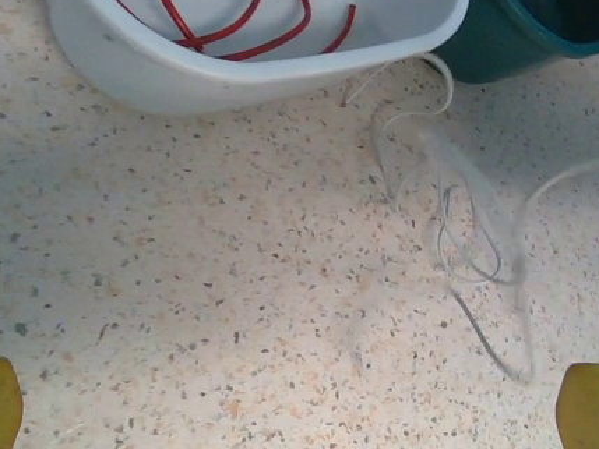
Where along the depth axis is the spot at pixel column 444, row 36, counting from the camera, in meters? Estimated at 0.198 m.
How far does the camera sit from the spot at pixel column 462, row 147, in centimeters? It's about 28.8 cm away.
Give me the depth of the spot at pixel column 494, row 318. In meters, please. 0.273 m, roughly.
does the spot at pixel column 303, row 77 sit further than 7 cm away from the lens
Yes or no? yes
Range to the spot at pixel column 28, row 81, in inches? Estimated at 7.1 in.
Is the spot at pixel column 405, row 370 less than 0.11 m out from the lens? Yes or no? no
